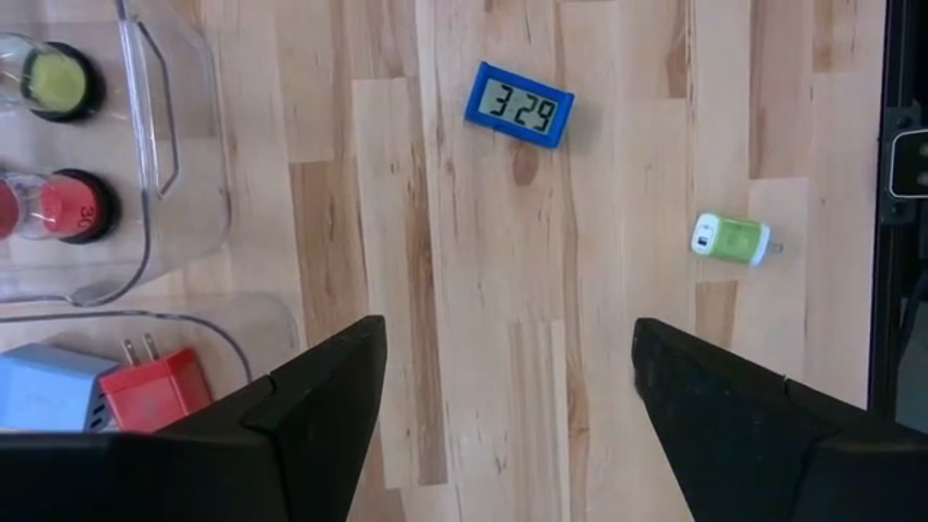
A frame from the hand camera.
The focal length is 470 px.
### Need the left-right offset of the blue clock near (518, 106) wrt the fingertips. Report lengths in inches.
Should be 0.8 in right.

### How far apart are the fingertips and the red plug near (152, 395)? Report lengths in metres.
About 0.270 m from the red plug near (152, 395).

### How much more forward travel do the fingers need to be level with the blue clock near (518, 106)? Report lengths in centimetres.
About 21.3 cm along the axis.

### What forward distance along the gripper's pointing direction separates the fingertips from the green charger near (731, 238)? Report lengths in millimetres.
It's 188 mm.

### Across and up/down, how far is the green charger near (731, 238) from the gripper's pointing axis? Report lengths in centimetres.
Move the gripper 15.6 cm right and 3.0 cm down.

